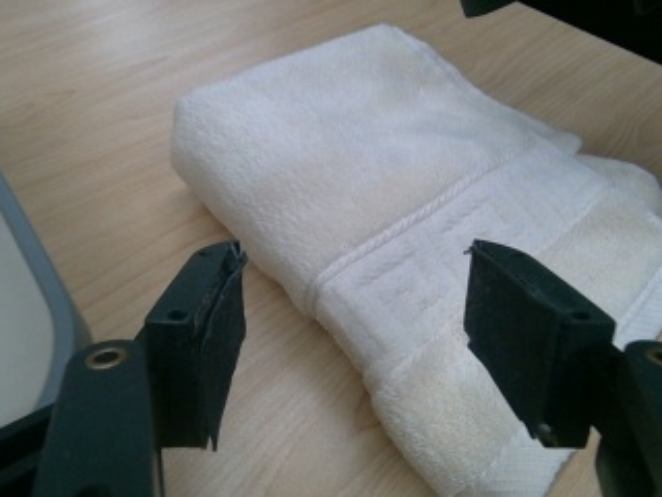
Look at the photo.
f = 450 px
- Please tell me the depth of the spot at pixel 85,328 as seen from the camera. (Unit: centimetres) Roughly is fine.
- 11 centimeters
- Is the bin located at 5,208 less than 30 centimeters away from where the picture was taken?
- yes
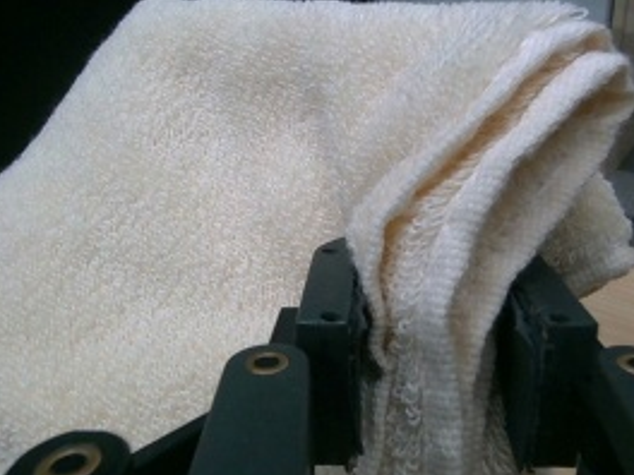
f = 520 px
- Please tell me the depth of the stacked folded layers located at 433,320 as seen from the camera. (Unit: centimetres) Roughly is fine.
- 7 centimeters
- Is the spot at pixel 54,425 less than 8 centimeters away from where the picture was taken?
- no
